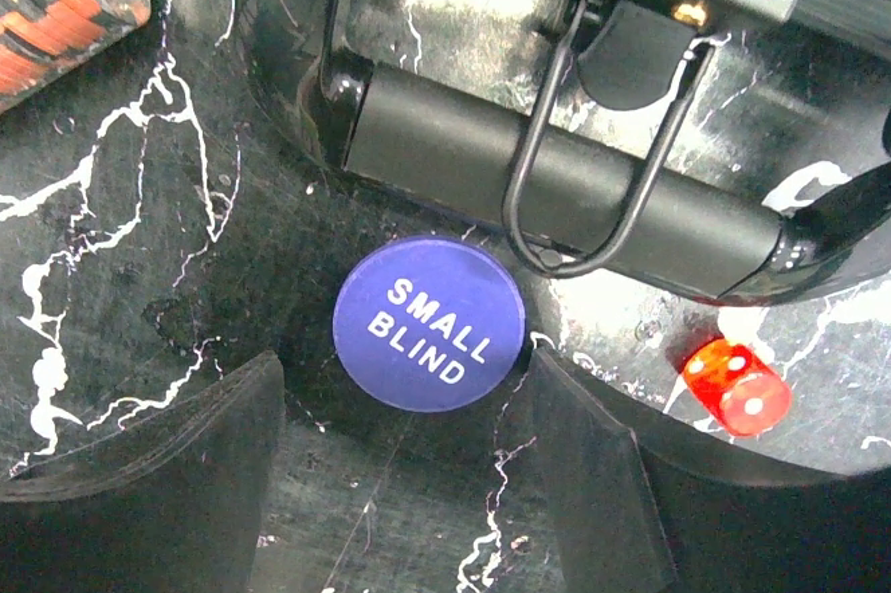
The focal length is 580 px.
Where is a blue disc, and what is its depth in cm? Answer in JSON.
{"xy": [431, 306], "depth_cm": 13.1}
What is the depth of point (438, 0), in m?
0.121
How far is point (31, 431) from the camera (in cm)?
16.0
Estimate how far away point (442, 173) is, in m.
0.114
